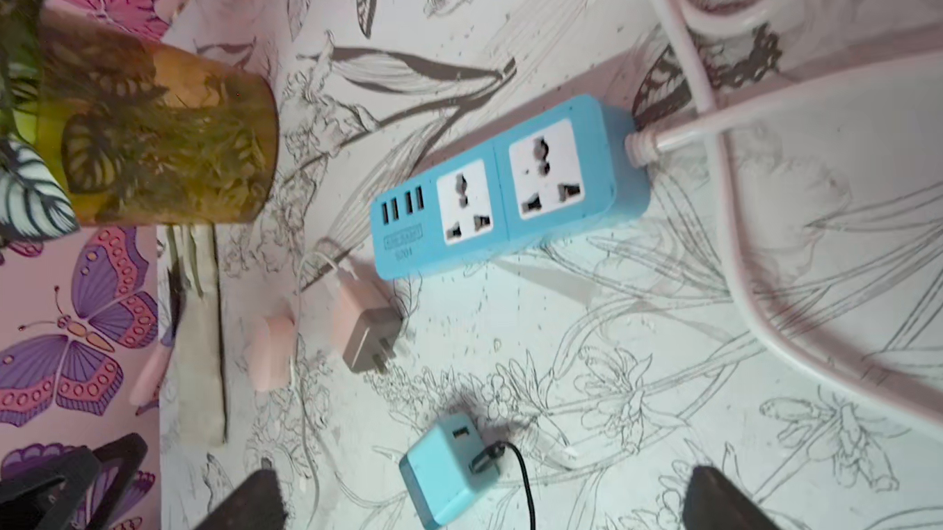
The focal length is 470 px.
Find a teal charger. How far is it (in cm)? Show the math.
Position in the image: (444, 486)
Endpoints: (408, 491), (484, 448)
Span in the image = √((484 - 408)² + (491 - 448)²) = 87 px
Real span ≈ 4.9 cm
Depth = focal length · real span / span in the image = 470 · 4.9 / 87 = 26.5 cm
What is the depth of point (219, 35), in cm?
54.0
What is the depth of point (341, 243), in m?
0.365
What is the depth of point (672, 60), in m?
0.202
